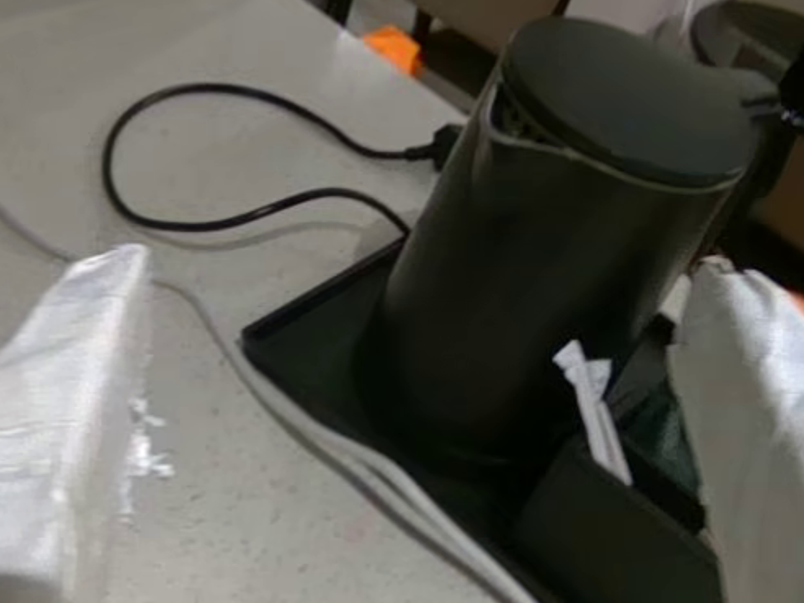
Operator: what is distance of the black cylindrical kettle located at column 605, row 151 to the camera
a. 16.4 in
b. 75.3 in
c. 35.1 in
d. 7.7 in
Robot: a
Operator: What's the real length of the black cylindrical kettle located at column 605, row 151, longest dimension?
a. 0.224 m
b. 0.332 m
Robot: a
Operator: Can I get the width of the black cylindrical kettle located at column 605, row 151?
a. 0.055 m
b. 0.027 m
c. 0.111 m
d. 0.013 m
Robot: c
